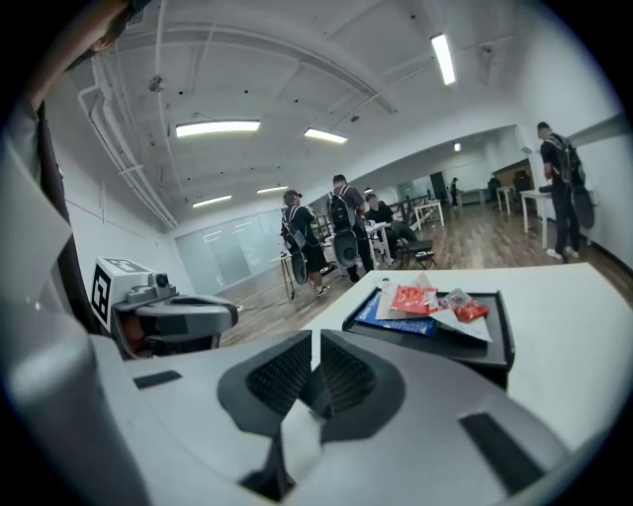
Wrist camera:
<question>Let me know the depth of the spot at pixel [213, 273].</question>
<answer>The depth is 4.46 meters.</answer>
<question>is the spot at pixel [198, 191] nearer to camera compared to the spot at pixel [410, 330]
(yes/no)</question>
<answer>no</answer>
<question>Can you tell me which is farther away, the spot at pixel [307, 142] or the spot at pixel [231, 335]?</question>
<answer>Probably the spot at pixel [307, 142].</answer>
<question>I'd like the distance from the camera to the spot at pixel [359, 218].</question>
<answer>That's 1.77 meters.</answer>
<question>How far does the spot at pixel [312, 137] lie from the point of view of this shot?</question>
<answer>It's about 3.61 meters away.</answer>
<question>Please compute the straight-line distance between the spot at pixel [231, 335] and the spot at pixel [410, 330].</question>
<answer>Estimated: 2.31 meters.</answer>
